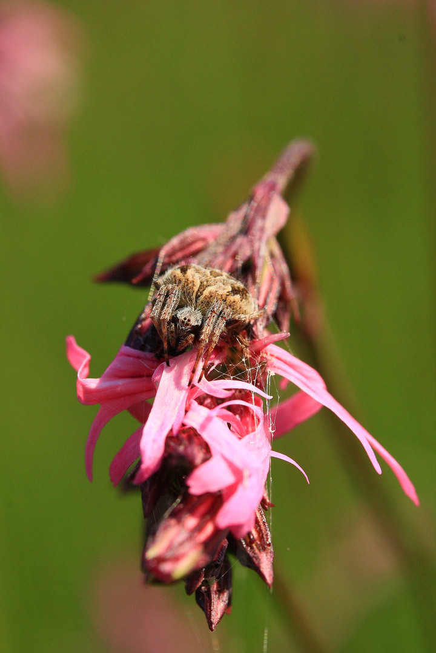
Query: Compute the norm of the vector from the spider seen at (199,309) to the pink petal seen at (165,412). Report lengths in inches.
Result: Around 0.4 in.
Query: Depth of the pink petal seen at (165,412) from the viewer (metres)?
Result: It's 0.062 m away.
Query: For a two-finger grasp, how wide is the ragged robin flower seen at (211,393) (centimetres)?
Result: It measures about 2.8 cm.
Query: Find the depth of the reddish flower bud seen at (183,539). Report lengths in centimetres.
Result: It's 5.9 cm away.
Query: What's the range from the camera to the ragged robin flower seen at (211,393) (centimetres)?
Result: 6.4 cm.
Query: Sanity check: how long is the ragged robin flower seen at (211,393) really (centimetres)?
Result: close to 4.1 cm
